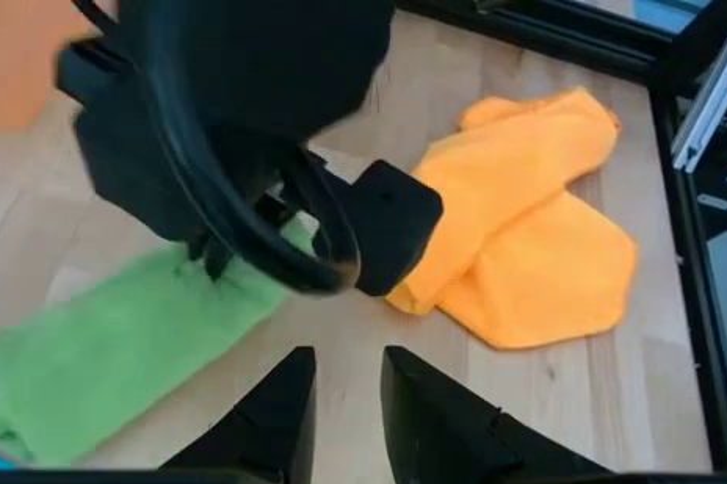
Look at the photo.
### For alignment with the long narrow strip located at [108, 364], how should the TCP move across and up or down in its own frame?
left by 12.2 cm and down by 8.7 cm

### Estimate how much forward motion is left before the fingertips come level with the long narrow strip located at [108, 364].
16.4 cm

